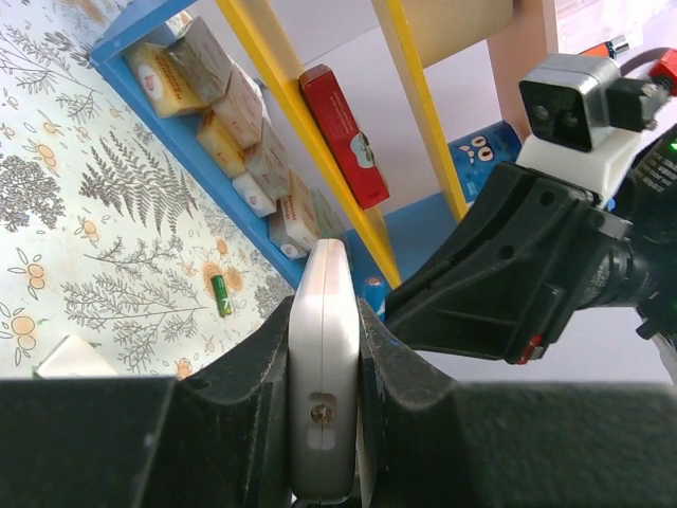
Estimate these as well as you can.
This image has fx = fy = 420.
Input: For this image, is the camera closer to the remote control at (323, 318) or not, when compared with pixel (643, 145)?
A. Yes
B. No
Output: A.
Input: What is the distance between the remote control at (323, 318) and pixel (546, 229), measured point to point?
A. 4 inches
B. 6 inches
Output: B.
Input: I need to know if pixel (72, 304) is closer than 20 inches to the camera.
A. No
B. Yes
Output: B.
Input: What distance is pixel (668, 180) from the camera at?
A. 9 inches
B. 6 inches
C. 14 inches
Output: A.
